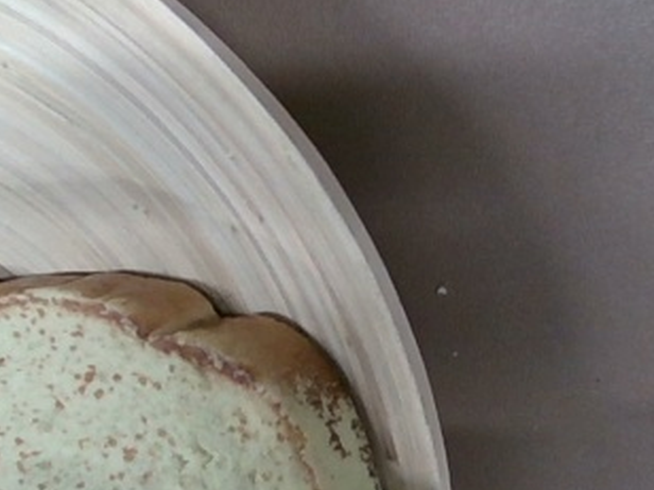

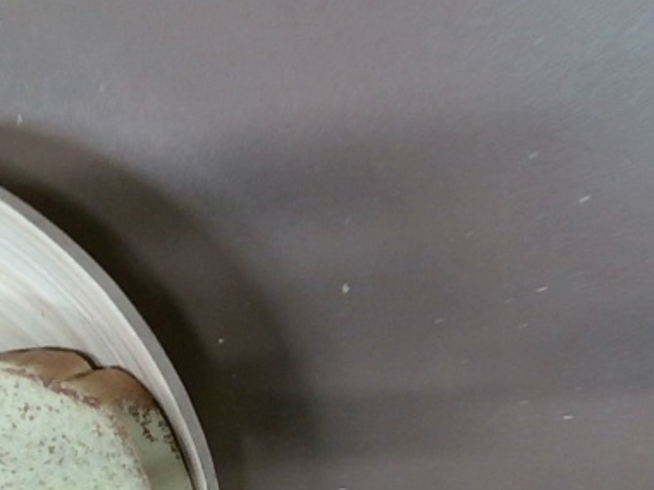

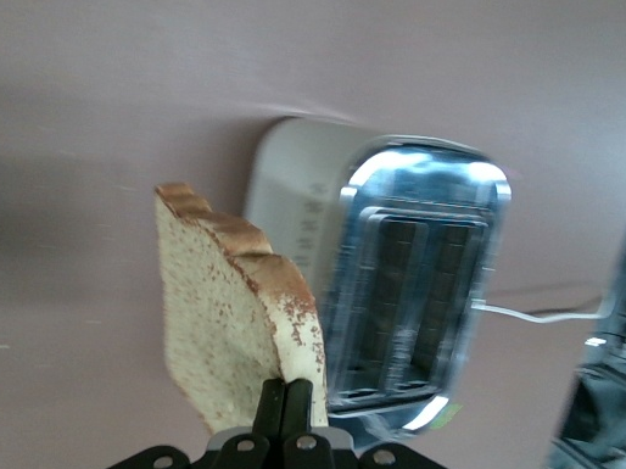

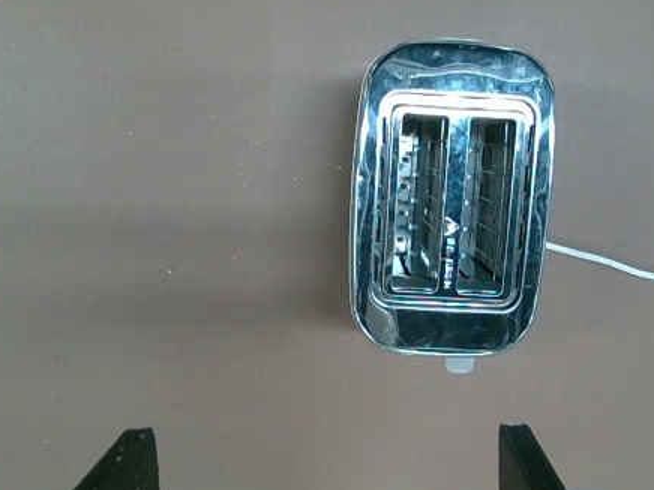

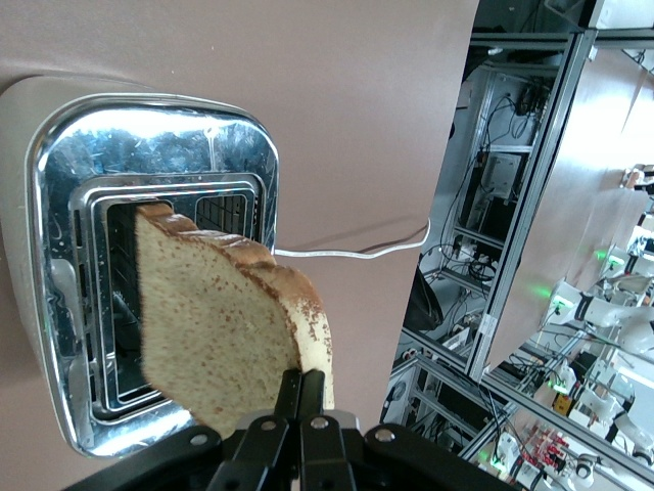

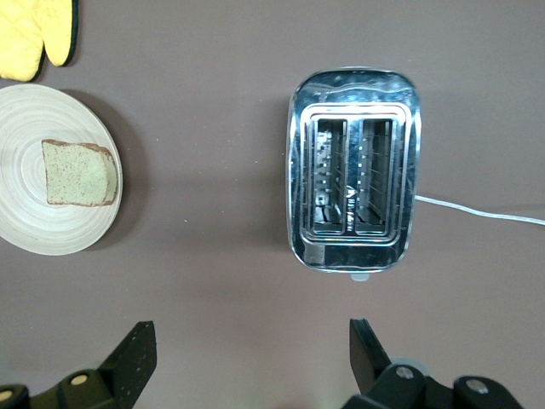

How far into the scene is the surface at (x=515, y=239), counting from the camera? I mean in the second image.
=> 235 mm
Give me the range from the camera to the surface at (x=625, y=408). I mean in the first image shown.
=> 186 mm
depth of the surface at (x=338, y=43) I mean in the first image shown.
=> 187 mm
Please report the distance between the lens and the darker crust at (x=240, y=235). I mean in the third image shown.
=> 178 mm
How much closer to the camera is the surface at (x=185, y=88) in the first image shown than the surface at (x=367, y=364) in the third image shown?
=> 191 mm
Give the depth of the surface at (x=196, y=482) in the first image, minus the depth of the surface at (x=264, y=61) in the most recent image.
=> -376 mm
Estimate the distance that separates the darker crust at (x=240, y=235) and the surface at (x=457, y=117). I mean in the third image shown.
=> 440 mm
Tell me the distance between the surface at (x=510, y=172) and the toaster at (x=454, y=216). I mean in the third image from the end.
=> 57 mm
